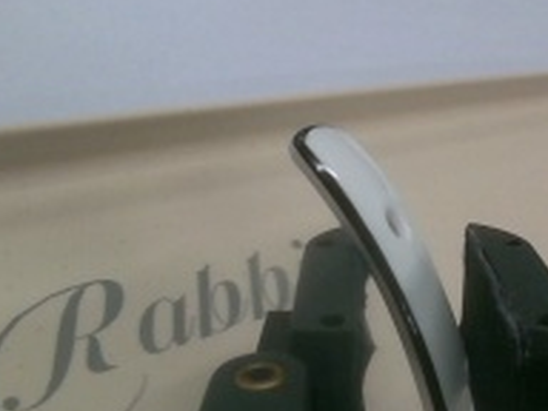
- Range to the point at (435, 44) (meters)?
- About 0.258m.
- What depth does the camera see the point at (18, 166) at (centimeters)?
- 14.6cm from the camera.
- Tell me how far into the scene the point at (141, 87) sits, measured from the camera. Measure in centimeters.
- It's roughly 18.5cm from the lens.
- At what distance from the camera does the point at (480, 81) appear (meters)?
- 0.227m or so.
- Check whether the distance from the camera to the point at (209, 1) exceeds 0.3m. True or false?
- False
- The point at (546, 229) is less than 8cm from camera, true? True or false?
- False
